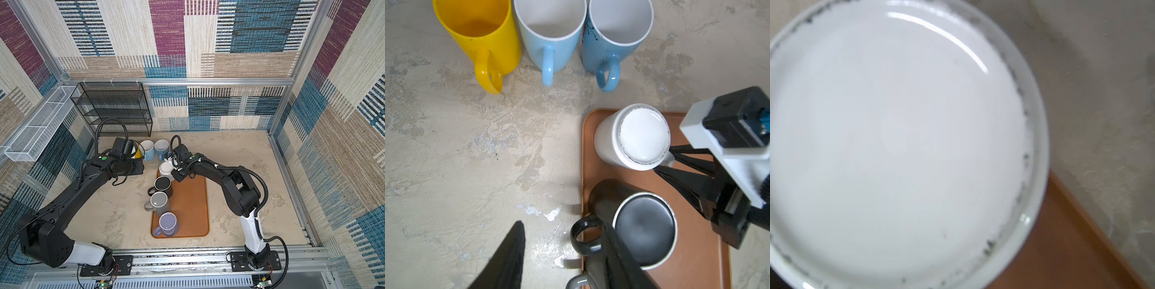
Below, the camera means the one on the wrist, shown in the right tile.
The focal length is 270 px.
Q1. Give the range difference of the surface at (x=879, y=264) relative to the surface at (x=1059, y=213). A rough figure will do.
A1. -9 cm

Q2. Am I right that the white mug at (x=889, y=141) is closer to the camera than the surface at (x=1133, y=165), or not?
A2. yes

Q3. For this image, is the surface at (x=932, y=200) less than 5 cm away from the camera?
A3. no

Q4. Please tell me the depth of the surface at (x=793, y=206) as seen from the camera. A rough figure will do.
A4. 6 cm

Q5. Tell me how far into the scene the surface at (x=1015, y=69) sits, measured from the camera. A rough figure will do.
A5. 7 cm

